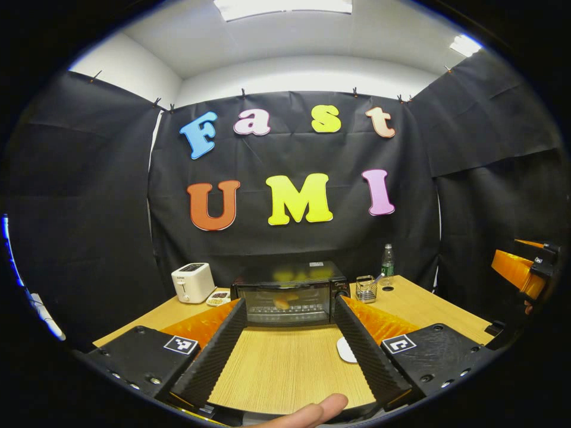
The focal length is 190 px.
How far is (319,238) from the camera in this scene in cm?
98.0

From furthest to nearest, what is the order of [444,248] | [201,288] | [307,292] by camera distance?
[444,248] > [201,288] > [307,292]

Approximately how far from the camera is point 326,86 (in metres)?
1.170

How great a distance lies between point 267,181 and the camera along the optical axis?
1.026 meters

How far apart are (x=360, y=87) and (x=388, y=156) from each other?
764mm

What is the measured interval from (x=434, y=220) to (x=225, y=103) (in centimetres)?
167.8

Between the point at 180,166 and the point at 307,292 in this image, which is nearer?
the point at 307,292

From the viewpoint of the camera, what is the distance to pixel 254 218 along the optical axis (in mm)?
997

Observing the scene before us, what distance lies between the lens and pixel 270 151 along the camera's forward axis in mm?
1053

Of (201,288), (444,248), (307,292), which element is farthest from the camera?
(444,248)

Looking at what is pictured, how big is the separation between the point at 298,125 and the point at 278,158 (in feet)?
0.986

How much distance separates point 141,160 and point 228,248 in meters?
0.836

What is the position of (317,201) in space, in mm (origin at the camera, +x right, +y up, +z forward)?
(174, 79, 1007)

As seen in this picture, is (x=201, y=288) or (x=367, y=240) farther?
(x=367, y=240)

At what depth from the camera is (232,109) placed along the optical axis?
1.089 metres

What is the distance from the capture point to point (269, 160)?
1047 mm

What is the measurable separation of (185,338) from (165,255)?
114.7 cm

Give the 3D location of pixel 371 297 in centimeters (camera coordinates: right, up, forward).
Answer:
(32.3, -35.7, 60.0)

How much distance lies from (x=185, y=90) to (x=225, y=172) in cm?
122.1

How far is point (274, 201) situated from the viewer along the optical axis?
101.0 centimetres

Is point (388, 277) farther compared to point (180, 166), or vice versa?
point (180, 166)

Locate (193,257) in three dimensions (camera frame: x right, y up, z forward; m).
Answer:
(-0.526, -0.275, 0.969)

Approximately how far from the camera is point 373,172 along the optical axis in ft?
3.278
